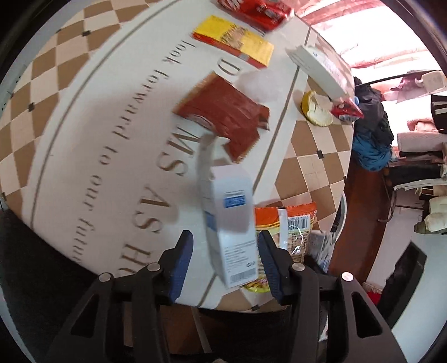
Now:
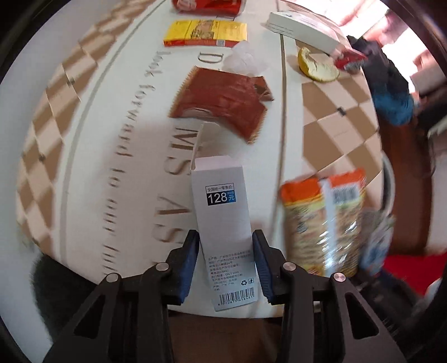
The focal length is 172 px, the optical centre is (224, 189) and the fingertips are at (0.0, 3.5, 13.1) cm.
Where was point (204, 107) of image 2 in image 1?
[209, 119]
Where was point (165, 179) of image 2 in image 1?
[155, 172]
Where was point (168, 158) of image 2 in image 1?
[162, 153]
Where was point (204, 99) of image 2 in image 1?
[212, 111]
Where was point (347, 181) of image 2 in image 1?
[301, 211]
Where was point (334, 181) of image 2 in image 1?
[290, 211]
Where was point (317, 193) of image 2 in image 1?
[275, 220]
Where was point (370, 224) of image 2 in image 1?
[319, 245]
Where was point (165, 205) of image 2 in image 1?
[149, 195]
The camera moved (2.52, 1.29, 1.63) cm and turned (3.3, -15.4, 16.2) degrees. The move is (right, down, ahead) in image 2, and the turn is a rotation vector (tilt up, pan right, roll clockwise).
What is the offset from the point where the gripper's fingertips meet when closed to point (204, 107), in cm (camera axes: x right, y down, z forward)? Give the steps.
Same point in image 1: (209, 119)
Lens distortion: small
With the camera's turn undone = (209, 119) rotated by (-3.3, 15.4, -16.2) degrees = (237, 131)
Disparity in x = 237 − 204 = 33 px
Pixels from centre = 237 − 224 = 13 px
Depth = (focal length × move right − pixels from centre × move ahead) ÷ disparity = (172 × 2.52 − 13 × 1.63) ÷ 33 = (433.44 − 21.19) ÷ 33 = 412.25 ÷ 33 = 12.5 cm
Right of the camera ≈ -1.6 cm
Down from the camera ≈ -6.5 cm
From the fingertips = (right, down, depth) − fingertips = (-1.6, -6.5, 12.5) − (0.0, 3.5, 13.1) = (-1.6, -10.0, -0.6) cm
Would closing now pinch that exact spot? no
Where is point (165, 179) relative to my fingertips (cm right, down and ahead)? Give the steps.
Same point in image 1: (155, 172)
Lens distortion: small
With the camera's turn undone = (155, 172) rotated by (-3.3, 15.4, -16.2) degrees = (204, 195)
Disparity in x = 204 − 165 = 39 px
Pixels from centre = 204 − 224 = -20 px
Depth = (focal length × move right − pixels from centre × move ahead) ÷ disparity = (172 × 2.52 − (-20) × 1.63) ÷ 39 = (433.44 − (-32.6)) ÷ 39 = 466.04 ÷ 39 = 11.9 cm
Right of the camera ≈ -4.3 cm
Down from the camera ≈ -0.7 cm
From the fingertips = (right, down, depth) − fingertips = (-4.3, -0.7, 11.9) − (0.0, 3.5, 13.1) = (-4.3, -4.2, -1.2) cm
Would closing now pinch that exact spot? no
